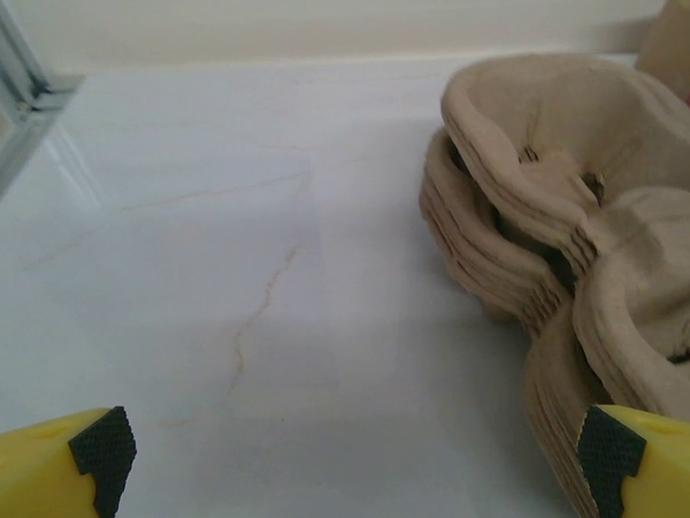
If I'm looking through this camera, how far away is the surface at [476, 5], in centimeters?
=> roughly 40.0 cm
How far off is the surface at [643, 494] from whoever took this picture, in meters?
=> roughly 0.074 m
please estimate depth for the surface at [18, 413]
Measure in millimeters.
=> roughly 207 mm
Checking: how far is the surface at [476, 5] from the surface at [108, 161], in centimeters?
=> roughly 33.6 cm
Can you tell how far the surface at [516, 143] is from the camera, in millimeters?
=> roughly 213 mm
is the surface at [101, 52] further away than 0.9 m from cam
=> no
